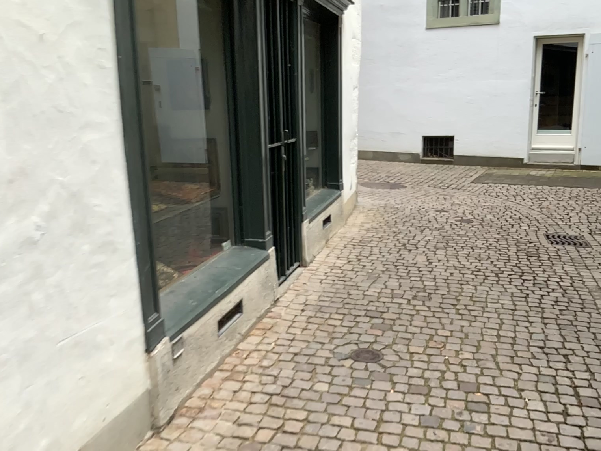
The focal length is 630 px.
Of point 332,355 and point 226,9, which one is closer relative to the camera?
point 332,355

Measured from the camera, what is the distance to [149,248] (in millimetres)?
2719

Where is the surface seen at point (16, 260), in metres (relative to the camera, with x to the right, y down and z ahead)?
(-0.85, 0.11, 1.89)

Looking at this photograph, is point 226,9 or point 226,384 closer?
point 226,384

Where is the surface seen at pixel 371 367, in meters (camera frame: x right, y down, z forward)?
(0.38, 0.77, 3.38)

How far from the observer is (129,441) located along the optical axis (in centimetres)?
254

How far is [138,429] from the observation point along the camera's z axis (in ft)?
8.55

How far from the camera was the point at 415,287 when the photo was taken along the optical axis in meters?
4.81

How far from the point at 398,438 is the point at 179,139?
7.85ft

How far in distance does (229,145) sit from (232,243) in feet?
2.11

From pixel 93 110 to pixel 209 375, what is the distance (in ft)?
5.17

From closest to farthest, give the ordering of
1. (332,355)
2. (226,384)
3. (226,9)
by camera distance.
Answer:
1. (226,384)
2. (332,355)
3. (226,9)

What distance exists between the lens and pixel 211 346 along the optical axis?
3.41 m

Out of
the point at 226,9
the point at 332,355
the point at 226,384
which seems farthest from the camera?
the point at 226,9

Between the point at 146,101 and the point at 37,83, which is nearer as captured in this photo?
the point at 37,83

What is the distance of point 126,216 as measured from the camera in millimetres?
2534

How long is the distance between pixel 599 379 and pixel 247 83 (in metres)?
2.69

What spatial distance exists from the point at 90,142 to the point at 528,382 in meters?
2.40

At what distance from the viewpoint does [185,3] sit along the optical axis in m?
3.94

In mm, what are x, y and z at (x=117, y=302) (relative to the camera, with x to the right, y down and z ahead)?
(-714, 299, 2456)

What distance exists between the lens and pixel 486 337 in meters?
3.81

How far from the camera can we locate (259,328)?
3.96 m

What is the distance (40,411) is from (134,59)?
1.42 m
